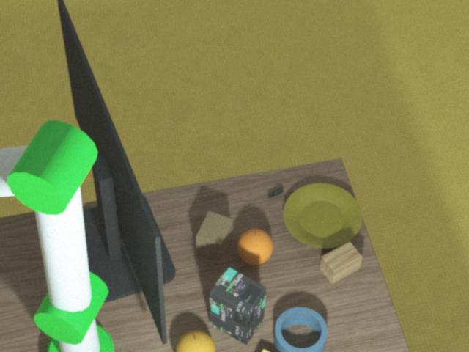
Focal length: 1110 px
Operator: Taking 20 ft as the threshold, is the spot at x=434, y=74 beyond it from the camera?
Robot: no
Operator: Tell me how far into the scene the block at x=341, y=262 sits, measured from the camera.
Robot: That's 7.1 ft.
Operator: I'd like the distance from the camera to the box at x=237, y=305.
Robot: About 6.6 ft from the camera.
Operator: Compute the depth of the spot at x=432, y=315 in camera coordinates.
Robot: Depth: 9.7 ft.
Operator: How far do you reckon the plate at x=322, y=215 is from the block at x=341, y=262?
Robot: That's roughly 0.5 ft.
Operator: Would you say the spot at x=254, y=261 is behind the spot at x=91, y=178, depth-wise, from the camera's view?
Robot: no
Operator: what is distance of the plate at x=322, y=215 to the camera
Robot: About 7.5 ft from the camera.
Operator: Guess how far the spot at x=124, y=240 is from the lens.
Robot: The camera is 6.9 ft from the spot at x=124, y=240.
